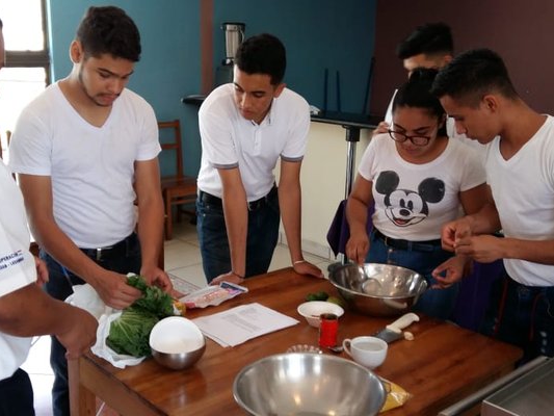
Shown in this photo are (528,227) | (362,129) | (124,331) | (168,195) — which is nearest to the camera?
(124,331)

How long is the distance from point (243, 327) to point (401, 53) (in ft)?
5.64

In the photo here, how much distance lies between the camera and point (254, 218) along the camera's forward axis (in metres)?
2.38

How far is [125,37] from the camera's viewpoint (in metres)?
1.71

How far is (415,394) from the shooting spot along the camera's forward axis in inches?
52.7

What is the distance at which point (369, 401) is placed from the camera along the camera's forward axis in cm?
126

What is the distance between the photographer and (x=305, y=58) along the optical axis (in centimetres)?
621

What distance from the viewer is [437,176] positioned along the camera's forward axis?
6.45 feet

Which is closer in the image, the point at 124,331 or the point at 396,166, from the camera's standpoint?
the point at 124,331

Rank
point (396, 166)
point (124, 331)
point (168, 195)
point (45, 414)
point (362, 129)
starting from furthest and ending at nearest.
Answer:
point (168, 195) > point (362, 129) > point (45, 414) > point (396, 166) > point (124, 331)

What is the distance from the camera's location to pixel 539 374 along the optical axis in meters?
1.23

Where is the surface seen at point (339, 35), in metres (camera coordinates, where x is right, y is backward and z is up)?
(0.66, -6.52, 1.82)

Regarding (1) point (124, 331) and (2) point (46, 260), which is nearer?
(1) point (124, 331)

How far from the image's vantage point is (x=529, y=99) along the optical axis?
235 inches

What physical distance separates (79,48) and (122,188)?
44cm

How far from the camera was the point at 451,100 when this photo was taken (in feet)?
5.51

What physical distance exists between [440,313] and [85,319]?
46.1 inches

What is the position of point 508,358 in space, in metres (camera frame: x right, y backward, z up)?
(0.58, -1.54, -0.38)

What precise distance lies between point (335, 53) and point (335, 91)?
0.39 meters

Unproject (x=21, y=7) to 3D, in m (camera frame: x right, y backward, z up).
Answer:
(-1.77, -4.27, 1.39)

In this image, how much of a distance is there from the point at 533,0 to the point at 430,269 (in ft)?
15.6

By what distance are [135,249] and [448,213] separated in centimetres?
104

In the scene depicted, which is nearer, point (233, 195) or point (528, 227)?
point (528, 227)
